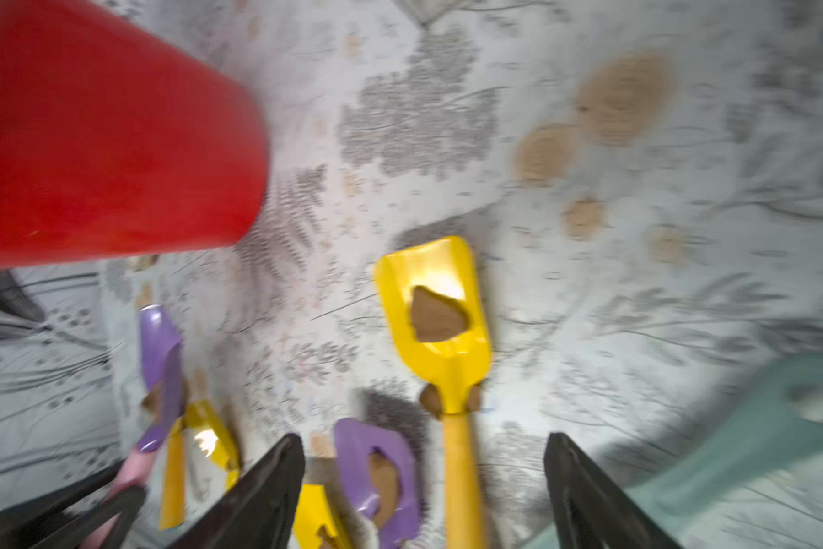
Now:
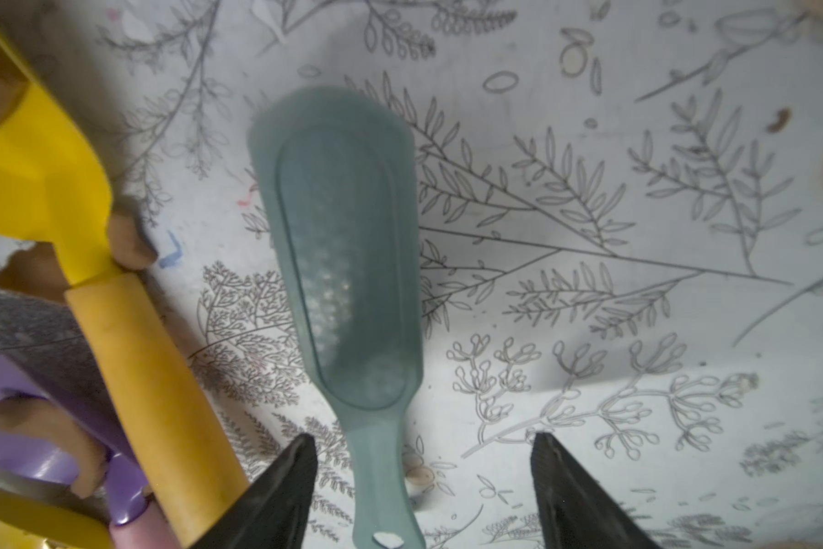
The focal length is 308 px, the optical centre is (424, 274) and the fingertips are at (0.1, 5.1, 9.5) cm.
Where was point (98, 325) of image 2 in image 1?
[453, 439]
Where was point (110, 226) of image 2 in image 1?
[472, 389]
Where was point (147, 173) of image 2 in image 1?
[496, 368]
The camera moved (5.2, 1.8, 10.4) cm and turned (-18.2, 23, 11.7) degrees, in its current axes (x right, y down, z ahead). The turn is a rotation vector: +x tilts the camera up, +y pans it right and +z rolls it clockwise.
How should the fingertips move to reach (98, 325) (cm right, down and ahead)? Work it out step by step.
Match in image 1: (453, 439)
Lens distortion: small
Corrected for the turn = (453, 439) rotated by (18.2, -23, -11.7) degrees = (351, 334)
Disparity in x = 351 - 98 = 253 px
Pixels from centre = 351 - 424 = -73 px
Depth = (focal length × move right - pixels from centre × move ahead) / disparity = (308 × 5.2 - (-73) × 10.4) / 253 = (1601.6 - (-759.2)) / 253 = 2360.8 / 253 = 9.3 cm
Right of the camera = (x - centre x) × depth / focal length = (98 - 424) × 9.3 / 308 = -9.8 cm
Down from the camera = (y - centre y) × depth / focal length = (325 - 274) × 9.3 / 308 = 1.5 cm
Offset = (right, down, depth) - fingertips = (-9.8, 1.5, 9.3) - (0.1, 5.1, 9.5) = (-9.9, -3.6, -0.2) cm
Is that point where the fingertips would close? no
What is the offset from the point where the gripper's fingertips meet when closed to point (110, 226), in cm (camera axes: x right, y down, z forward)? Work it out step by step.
Match in image 1: (472, 389)
Lens distortion: small
Corrected for the turn = (472, 389) rotated by (18.2, -23, -11.7) degrees = (359, 287)
Disparity in x = 359 - 110 = 249 px
Pixels from centre = 359 - 424 = -65 px
Depth = (focal length × move right - pixels from centre × move ahead) / disparity = (308 × 5.2 - (-65) × 10.4) / 249 = (1601.6 - (-676)) / 249 = 2277.6 / 249 = 9.1 cm
Right of the camera = (x - centre x) × depth / focal length = (110 - 424) × 9.1 / 308 = -9.3 cm
Down from the camera = (y - centre y) × depth / focal length = (226 - 274) × 9.1 / 308 = -1.4 cm
Offset = (right, down, depth) - fingertips = (-9.3, -1.4, 9.1) - (0.1, 5.1, 9.5) = (-9.4, -6.5, -0.4) cm
Is that point where the fingertips would close? no
